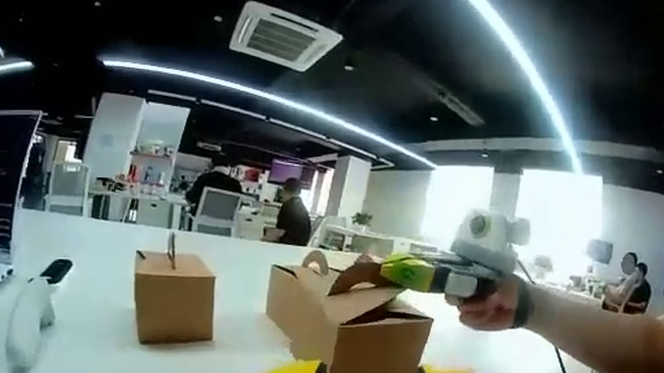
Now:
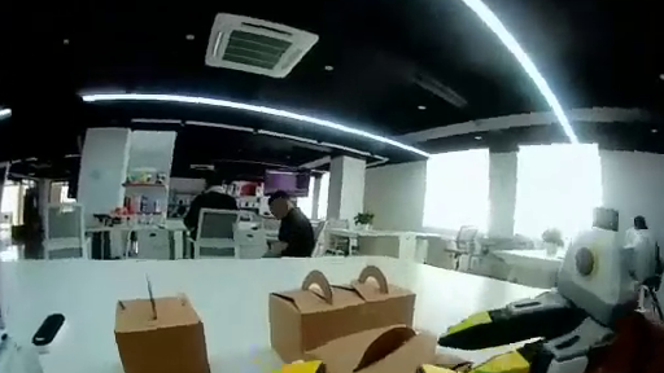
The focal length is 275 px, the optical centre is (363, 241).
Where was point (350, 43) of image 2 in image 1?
[373, 46]
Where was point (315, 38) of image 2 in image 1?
[339, 37]
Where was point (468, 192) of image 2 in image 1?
[468, 207]
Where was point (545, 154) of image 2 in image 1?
[548, 180]
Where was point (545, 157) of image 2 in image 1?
[548, 183]
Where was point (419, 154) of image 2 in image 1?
[425, 164]
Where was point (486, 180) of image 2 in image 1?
[488, 198]
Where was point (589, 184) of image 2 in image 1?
[588, 215]
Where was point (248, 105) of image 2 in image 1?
[264, 93]
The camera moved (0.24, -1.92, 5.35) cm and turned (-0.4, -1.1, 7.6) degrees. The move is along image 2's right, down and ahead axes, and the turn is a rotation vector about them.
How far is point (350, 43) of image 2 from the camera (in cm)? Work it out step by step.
In image 1: (373, 46)
Lens distortion: too large to triangulate
Depth: about 217.0 cm
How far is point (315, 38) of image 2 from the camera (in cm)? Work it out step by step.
In image 1: (339, 37)
Lens distortion: too large to triangulate
Depth: about 182.0 cm
